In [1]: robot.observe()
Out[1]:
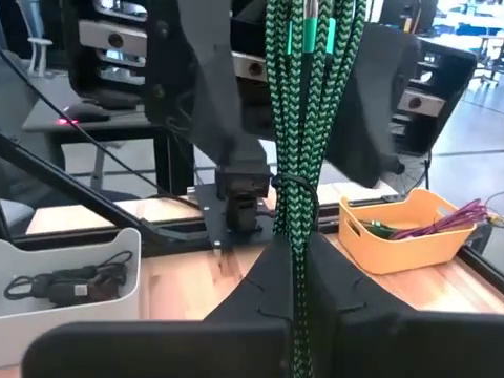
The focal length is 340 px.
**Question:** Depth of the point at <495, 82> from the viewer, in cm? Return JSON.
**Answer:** {"value_cm": 495.3}

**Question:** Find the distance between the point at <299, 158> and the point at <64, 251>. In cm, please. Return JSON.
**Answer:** {"value_cm": 45.5}

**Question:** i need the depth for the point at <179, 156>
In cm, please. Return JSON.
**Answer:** {"value_cm": 103.4}

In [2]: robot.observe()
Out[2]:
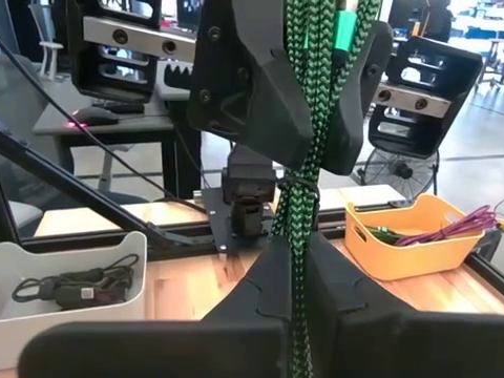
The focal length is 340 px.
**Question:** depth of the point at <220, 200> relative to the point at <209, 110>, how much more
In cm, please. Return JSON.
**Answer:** {"value_cm": 52.3}

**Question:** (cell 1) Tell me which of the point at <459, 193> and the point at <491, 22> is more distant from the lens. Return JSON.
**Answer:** {"value": "point at <491, 22>"}

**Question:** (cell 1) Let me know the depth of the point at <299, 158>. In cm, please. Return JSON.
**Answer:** {"value_cm": 10.5}

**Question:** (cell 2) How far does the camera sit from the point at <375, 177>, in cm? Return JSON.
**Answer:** {"value_cm": 226.6}

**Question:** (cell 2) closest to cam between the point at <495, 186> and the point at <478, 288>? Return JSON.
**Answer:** {"value": "point at <478, 288>"}

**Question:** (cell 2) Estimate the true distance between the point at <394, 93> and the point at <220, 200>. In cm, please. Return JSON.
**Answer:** {"value_cm": 51.9}

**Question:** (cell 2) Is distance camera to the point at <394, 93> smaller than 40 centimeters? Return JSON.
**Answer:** {"value": true}

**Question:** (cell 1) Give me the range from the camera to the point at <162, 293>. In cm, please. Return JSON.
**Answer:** {"value_cm": 47.6}

